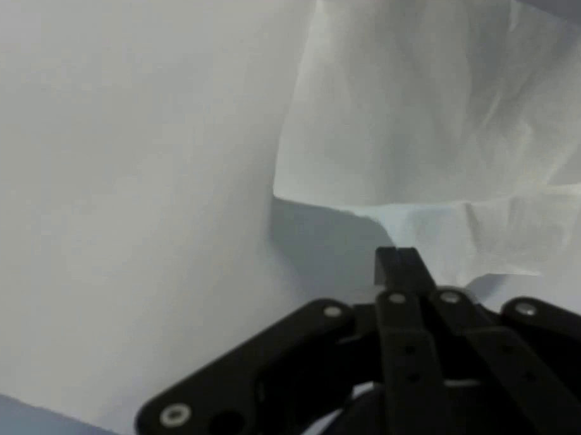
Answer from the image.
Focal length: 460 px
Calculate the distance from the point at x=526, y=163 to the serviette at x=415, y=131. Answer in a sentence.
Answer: The vector from the point at x=526, y=163 to the serviette at x=415, y=131 has a length of 7.0 centimetres.
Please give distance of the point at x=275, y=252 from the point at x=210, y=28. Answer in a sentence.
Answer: The Euclidean distance from the point at x=275, y=252 to the point at x=210, y=28 measures 14.8 centimetres.
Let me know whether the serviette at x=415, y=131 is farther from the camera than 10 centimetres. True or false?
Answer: True.
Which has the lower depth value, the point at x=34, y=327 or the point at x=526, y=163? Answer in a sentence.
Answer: Of the point at x=34, y=327 and the point at x=526, y=163, the lower depth value goes to the point at x=526, y=163.
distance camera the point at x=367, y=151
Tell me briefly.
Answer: The point at x=367, y=151 is at a depth of 27.2 centimetres.
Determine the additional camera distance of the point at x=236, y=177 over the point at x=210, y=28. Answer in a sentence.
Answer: Relative to the point at x=210, y=28, the point at x=236, y=177 is further back by 5.0 centimetres.
